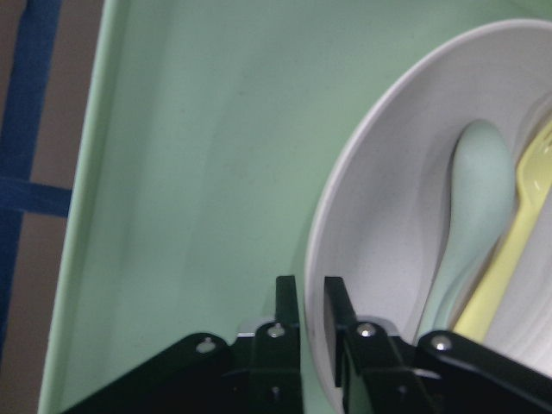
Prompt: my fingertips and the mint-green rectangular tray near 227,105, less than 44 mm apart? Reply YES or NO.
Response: NO

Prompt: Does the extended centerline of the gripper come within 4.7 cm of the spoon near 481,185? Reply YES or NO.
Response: NO

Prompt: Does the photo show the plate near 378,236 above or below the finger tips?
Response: The plate near 378,236 appears above the finger tips in the photo.

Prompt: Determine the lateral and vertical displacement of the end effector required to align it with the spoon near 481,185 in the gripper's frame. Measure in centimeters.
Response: Go 7.5 cm to the right and 4.3 cm up.

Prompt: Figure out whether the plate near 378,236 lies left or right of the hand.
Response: Right, that's it.

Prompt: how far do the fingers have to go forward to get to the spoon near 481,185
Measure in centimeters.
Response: Roughly 2.9 cm ahead of the tips.

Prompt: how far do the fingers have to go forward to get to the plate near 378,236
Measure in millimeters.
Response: I'd say 21 mm.

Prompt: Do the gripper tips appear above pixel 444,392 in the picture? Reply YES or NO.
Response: YES.

